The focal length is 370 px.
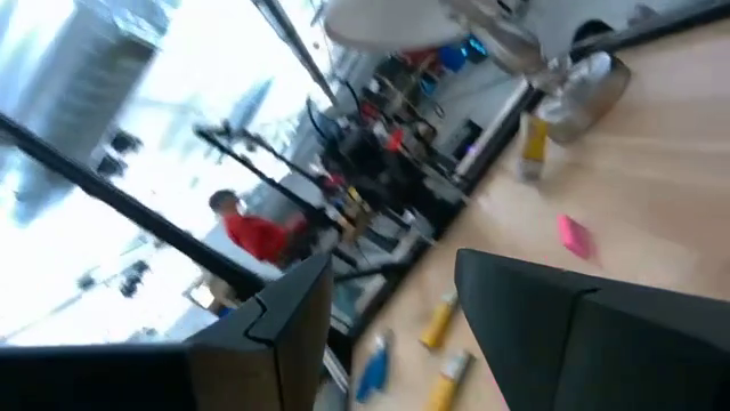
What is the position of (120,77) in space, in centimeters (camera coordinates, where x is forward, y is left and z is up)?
(256.2, 169.3, 88.1)

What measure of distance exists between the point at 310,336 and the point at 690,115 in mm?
425

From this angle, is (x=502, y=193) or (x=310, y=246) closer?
(x=502, y=193)

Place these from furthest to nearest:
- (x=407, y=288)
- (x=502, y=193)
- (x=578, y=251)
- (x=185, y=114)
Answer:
(x=185, y=114) → (x=407, y=288) → (x=502, y=193) → (x=578, y=251)

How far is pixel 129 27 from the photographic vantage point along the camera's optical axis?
2.336m

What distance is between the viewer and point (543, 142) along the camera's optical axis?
50.6cm

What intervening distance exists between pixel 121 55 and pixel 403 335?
2.774 metres

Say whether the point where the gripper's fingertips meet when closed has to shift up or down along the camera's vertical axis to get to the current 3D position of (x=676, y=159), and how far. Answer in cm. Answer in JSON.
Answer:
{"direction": "up", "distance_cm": 5.8}

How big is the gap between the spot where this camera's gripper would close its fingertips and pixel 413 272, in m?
0.676

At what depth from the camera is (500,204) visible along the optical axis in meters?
0.594

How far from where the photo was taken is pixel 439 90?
563.7cm

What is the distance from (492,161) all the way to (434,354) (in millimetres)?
402

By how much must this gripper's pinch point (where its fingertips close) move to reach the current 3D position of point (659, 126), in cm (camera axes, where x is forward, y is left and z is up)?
(26.3, -29.0, 9.7)

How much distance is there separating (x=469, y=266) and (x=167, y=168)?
4.527 meters

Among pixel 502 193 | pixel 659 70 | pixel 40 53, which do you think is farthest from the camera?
pixel 40 53

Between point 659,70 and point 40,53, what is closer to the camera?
point 659,70

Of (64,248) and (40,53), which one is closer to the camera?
(40,53)

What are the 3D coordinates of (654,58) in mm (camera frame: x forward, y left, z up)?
(450, -356, 177)

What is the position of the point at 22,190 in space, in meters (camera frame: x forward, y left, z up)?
(2.425, 2.249, 0.088)

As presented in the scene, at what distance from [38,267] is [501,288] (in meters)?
3.977

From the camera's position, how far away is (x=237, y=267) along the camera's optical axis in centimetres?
79.0

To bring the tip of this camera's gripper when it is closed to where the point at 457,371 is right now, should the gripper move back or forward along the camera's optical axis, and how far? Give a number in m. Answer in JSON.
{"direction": "forward", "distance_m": 0.303}

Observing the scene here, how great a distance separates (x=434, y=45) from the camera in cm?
60.3

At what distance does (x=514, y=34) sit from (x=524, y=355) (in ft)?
1.716

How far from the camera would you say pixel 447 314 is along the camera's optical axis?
515 millimetres

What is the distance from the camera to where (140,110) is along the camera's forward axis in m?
3.417

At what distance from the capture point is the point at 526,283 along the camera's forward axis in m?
0.076
